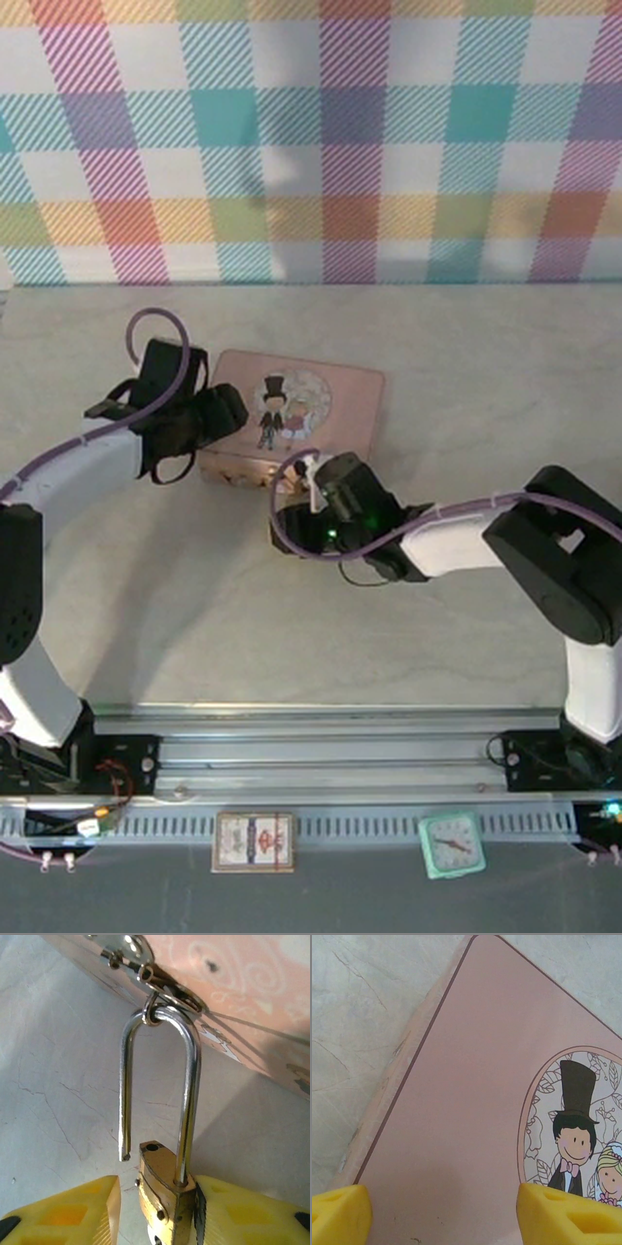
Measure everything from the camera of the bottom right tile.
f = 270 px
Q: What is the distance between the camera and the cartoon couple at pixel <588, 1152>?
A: 14.2 centimeters
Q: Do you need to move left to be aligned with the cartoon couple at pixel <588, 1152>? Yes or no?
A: no
